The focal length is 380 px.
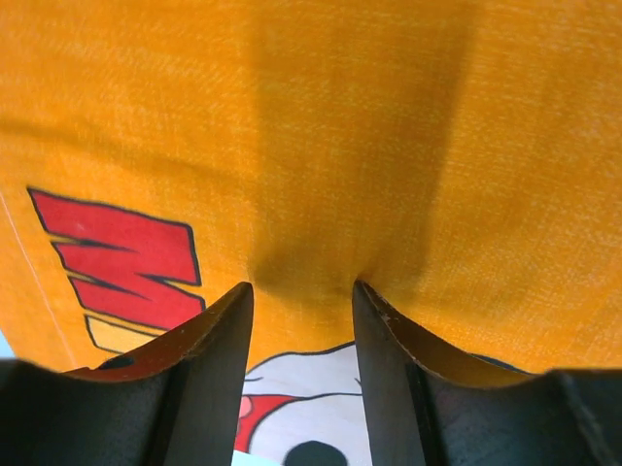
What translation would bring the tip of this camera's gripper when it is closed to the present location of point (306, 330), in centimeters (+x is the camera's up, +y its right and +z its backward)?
(-2.0, 0.2, -1.2)

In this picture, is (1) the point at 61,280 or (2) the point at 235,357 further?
(1) the point at 61,280

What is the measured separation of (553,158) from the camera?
10.0cm

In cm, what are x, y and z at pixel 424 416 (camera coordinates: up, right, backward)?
(-2.9, 1.8, -6.1)

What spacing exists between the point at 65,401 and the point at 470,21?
10.6 centimetres

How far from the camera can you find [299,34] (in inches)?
3.87

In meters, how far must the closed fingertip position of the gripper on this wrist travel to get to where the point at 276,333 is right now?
0.031

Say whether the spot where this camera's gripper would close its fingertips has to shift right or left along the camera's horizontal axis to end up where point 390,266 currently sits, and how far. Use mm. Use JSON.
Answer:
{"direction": "right", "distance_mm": 31}

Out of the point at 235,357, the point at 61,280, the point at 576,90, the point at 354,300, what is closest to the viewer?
the point at 576,90

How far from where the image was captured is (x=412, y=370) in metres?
0.070

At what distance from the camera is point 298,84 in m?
0.106

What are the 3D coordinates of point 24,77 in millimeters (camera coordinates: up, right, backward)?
(54, -96, -127)

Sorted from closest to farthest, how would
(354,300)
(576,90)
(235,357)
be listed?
1. (576,90)
2. (235,357)
3. (354,300)

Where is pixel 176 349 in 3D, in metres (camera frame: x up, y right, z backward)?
(-0.025, -0.029, -0.083)

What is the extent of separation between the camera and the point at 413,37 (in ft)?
0.306

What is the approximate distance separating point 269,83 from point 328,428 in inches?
6.97

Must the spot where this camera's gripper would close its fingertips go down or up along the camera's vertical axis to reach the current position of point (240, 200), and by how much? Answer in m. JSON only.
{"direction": "up", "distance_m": 0.032}

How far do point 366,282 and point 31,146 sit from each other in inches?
5.34

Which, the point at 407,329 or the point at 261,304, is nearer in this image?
the point at 407,329

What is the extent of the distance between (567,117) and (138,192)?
0.137 metres

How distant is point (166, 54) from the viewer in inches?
4.31

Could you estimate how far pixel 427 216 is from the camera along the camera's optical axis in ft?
0.388

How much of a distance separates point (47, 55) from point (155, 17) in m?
0.045

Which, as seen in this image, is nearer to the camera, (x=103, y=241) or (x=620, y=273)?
(x=620, y=273)

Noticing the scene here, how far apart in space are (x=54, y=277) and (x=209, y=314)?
0.125 meters

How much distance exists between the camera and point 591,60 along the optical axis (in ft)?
0.288

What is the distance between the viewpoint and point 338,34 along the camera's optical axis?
9.6 cm
